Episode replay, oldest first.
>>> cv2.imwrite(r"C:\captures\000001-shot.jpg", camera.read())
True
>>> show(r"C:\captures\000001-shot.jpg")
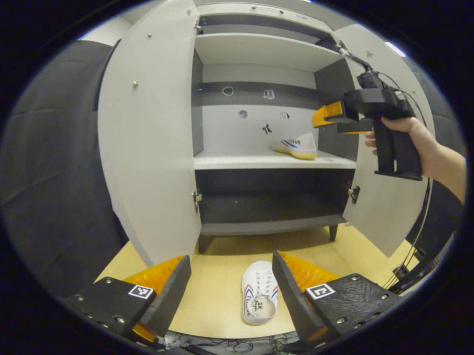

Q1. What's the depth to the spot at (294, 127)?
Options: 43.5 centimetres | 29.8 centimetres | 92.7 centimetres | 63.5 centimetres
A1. 63.5 centimetres

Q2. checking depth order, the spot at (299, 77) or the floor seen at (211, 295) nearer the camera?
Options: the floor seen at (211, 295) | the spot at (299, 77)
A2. the floor seen at (211, 295)

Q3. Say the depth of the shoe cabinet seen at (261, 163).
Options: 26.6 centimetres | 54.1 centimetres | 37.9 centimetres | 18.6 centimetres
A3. 37.9 centimetres

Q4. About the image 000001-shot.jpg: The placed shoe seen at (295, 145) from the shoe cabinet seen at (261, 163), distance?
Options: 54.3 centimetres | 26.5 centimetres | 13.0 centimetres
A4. 13.0 centimetres

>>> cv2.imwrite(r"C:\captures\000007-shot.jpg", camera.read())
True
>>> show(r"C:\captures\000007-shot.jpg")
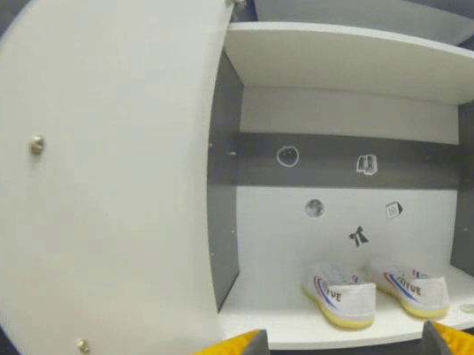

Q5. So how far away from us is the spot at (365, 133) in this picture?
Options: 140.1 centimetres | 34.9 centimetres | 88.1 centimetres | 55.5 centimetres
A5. 55.5 centimetres

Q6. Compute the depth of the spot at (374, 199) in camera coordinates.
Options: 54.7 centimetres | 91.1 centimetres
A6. 54.7 centimetres

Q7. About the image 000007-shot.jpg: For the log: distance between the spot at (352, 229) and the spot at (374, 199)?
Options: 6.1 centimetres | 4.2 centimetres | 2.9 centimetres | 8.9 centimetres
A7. 8.9 centimetres

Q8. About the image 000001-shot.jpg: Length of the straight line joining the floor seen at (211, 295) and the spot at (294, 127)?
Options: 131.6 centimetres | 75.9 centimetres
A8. 75.9 centimetres

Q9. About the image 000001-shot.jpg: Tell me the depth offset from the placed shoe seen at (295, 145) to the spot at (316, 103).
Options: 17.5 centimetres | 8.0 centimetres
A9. 17.5 centimetres

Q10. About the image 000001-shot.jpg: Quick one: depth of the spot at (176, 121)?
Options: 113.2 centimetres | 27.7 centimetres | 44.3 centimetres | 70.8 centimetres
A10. 27.7 centimetres

